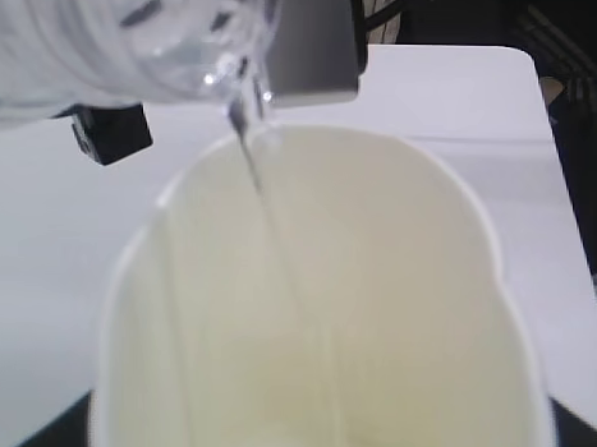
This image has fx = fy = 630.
Operator: If I drew a straight line from the surface at <83, 414> to the surface at <526, 304>, how long would it be? Answer in centimetres. Round it. Answer in a sentence.
Robot: The actual distance between the surface at <83, 414> and the surface at <526, 304> is close to 25 cm.
Operator: Depth to the surface at <21, 156>, please. Answer in centimetres. Round it. Answer in a sentence.
Robot: The camera depth at the surface at <21, 156> is 44 cm.
Operator: is the surface at <549, 439> closer than 3.3 cm to the camera
Yes or no?
Robot: No.
Operator: How far back from the lens is the surface at <14, 399>? Answer in centimetres. Round it. Answer in a sentence.
Robot: Seen from the camera, the surface at <14, 399> lies at a depth of 27 cm.
